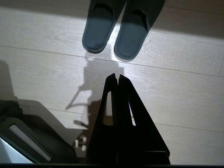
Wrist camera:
How far from the camera would you say the slippers at (131,37) is (millimeters)? A rough figure will do. Digits only.
=> 475
How far is pixel (50,81) from the slippers at (131,37) (millimeters)? A rough figure will do. Digits only.
=> 307
If you measured straight from pixel (95,42) to pixel (21,50) with a ruler, what would you get (millimeters)? A rough figure will do. Digits only.
=> 249
How far is pixel (197,92) from me, looking through this camera (millimeters)? A rough figure will do. Digits only.
=> 532
Report the depth value at pixel (95,42). (in millimeters) A rough figure will do. Digits only.
=> 478
